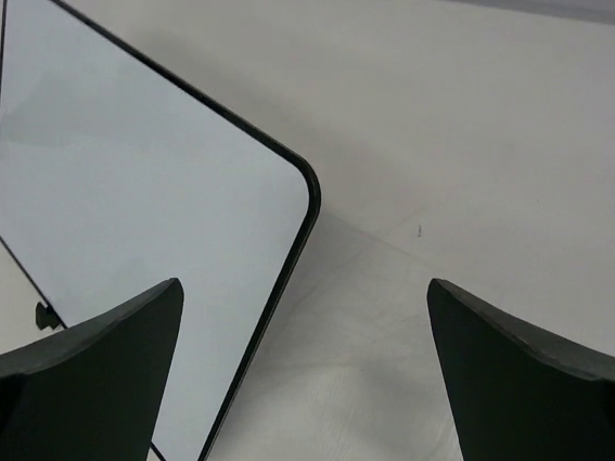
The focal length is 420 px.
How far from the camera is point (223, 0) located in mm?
606

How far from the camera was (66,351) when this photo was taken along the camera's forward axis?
82 mm

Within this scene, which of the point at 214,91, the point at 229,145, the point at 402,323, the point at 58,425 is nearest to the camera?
the point at 58,425

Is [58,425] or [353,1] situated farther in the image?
[353,1]

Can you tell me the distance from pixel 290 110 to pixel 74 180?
246 mm

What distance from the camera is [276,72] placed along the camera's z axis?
0.532m

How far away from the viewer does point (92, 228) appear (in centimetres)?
38.1

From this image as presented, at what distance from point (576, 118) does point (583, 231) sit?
12.1 centimetres

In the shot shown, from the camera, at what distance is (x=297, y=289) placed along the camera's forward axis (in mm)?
425

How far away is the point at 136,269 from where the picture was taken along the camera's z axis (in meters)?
0.350

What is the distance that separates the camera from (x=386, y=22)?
52.2cm

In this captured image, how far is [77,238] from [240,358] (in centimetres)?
21.6

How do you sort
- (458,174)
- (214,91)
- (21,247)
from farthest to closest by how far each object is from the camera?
1. (214,91)
2. (21,247)
3. (458,174)

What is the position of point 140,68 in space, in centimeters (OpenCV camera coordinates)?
(-12.3, -11.9, 31.4)

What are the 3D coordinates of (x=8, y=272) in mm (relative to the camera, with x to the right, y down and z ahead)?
(-371, 52, 519)

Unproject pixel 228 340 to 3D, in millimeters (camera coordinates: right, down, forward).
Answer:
(-56, 78, 299)

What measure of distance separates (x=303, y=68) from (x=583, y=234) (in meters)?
0.356

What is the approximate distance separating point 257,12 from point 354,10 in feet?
0.440

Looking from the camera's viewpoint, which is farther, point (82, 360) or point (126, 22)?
point (126, 22)

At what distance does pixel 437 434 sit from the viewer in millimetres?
353

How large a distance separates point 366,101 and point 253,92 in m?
0.142

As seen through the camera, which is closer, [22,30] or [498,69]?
[22,30]

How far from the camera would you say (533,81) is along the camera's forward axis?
0.449 metres
